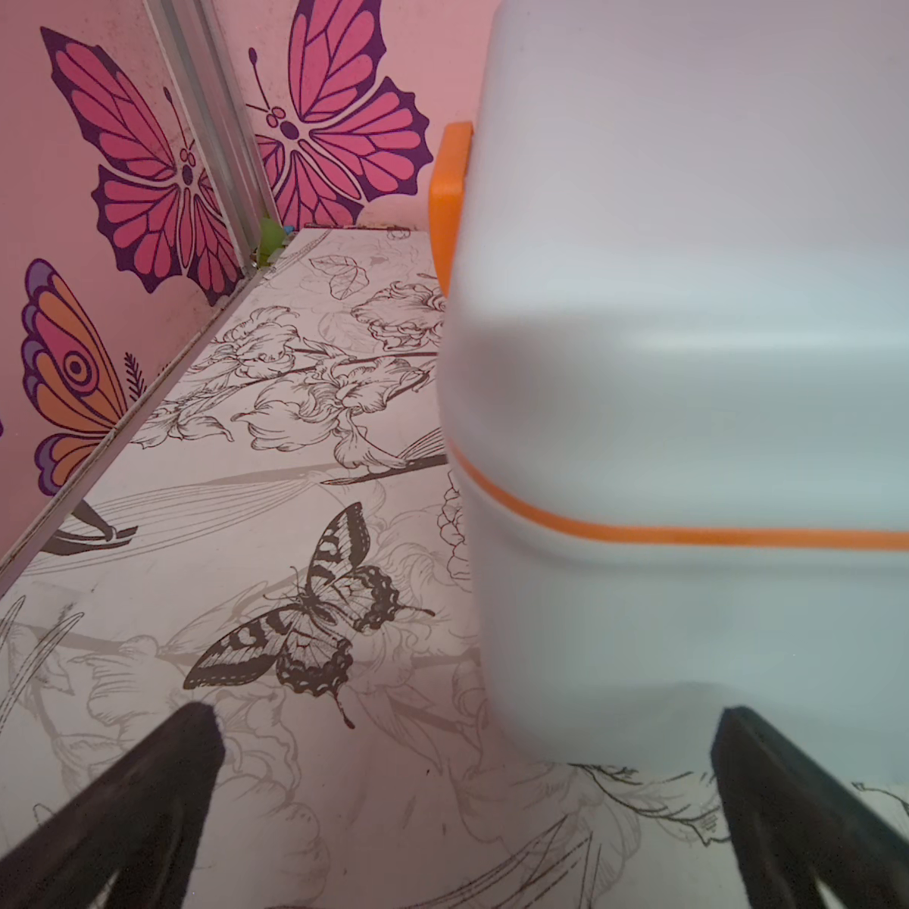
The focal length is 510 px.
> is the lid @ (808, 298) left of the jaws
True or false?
False
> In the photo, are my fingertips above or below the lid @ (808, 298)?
Below
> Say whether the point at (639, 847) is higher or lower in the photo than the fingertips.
Lower
